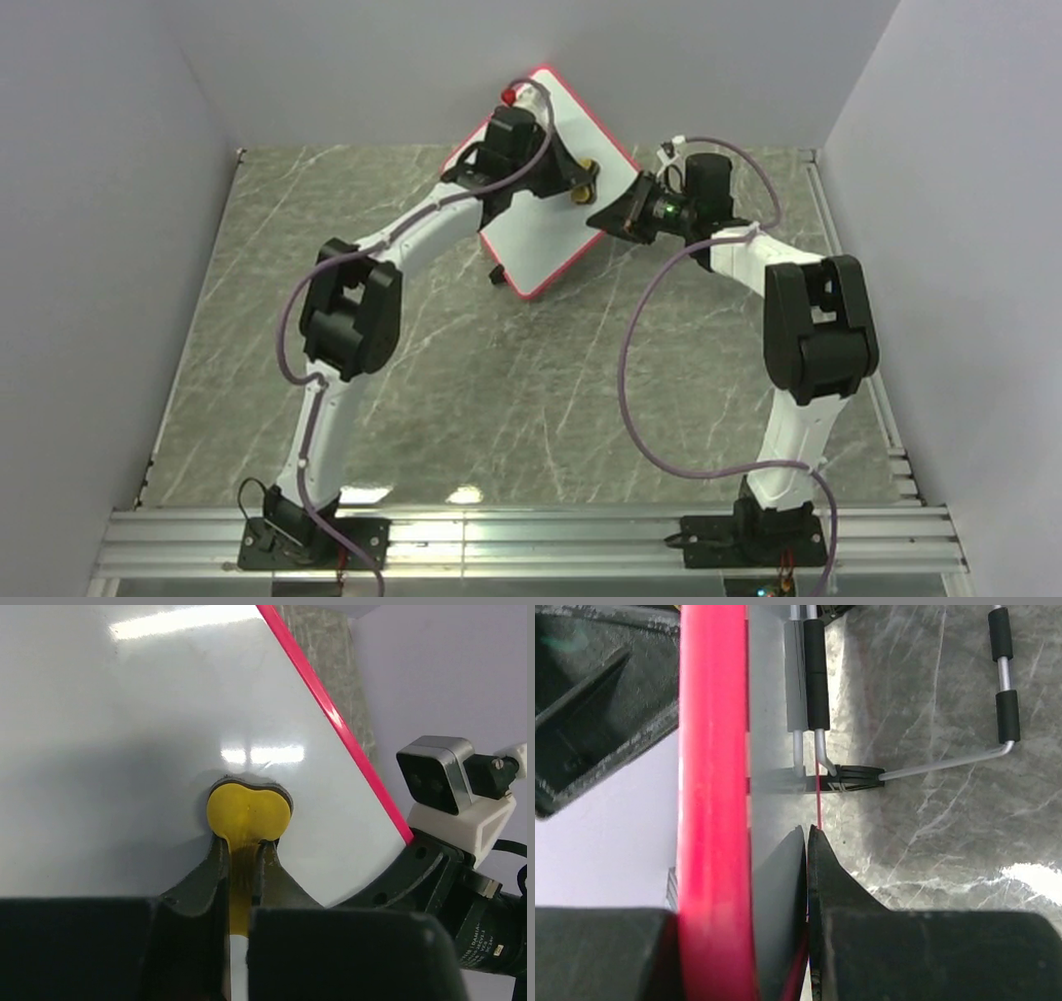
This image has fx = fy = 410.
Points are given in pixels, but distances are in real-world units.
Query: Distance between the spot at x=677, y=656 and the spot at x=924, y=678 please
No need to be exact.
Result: about 7 inches
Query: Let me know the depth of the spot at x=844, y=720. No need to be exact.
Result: about 13 inches
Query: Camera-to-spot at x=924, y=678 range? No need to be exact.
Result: about 10 inches
